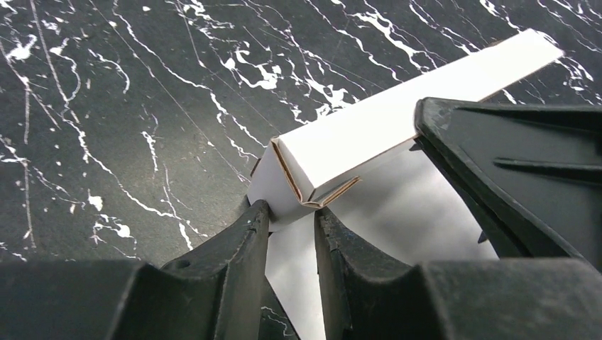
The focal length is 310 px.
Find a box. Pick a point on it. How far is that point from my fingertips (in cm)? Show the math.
Where the fingertips would meet: at (290, 209), depth: about 14.9 cm
Box: at (312, 164), depth: about 10.8 cm
Forward = object depth - fingertip depth = 10.8 - 14.9 = -4.1 cm
Right of the fingertips: about 0.8 cm
Down from the fingertips: about -2.1 cm
Straight-line distance = sqrt(forward^2 + right^2 + down^2) = sqrt((-4.1)^2 + 0.8^2 + (-2.1)^2) = 4.7 cm
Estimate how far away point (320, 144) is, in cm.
11.2
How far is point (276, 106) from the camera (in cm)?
21.4
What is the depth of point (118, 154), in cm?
17.5
